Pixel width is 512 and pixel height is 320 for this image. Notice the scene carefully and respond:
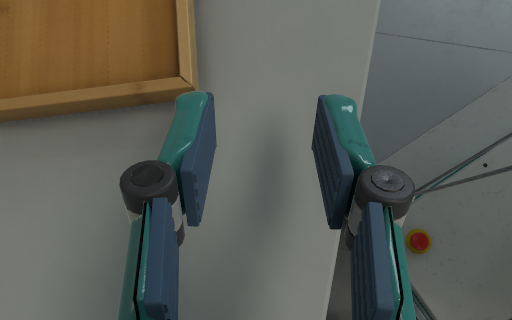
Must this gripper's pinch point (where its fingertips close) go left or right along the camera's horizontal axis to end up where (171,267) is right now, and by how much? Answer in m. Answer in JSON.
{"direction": "left", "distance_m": 0.023}

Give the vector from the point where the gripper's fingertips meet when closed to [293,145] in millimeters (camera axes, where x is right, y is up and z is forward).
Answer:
(17, 2, 71)

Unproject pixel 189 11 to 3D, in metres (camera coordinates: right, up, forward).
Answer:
(-0.037, 0.083, 0.214)

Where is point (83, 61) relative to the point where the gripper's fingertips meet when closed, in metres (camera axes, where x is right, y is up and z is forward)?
(-0.104, 0.052, 0.088)

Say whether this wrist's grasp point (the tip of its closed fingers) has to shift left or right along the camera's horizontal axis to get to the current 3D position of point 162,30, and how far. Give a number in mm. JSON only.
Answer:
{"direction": "left", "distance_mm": 58}

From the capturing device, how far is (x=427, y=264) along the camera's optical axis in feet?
2.402

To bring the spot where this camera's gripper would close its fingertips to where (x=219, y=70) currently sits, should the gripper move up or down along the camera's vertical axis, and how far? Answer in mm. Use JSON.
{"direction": "up", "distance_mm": 45}

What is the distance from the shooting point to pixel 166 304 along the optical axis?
77 millimetres

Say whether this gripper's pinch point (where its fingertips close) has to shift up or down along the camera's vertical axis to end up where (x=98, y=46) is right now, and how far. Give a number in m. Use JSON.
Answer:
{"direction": "up", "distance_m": 0.061}

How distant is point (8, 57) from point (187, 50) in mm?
114

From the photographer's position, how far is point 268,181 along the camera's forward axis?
0.669ft

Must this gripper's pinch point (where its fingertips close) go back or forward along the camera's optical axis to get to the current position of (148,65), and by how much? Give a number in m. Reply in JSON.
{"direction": "forward", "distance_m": 0.084}

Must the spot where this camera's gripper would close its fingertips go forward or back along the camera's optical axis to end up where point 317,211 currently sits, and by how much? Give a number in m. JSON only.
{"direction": "forward", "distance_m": 0.062}

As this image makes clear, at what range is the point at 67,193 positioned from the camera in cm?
21.2

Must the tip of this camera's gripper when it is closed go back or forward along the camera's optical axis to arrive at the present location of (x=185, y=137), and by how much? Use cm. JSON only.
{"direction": "back", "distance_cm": 2.0}

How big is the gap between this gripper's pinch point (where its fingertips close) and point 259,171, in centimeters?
7.0

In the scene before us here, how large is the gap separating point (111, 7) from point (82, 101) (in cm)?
6.5

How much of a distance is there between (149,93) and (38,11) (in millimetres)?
99

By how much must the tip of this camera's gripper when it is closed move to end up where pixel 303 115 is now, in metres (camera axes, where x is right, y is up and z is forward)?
(0.023, 0.018, 0.074)

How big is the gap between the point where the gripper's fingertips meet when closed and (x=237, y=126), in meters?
0.078
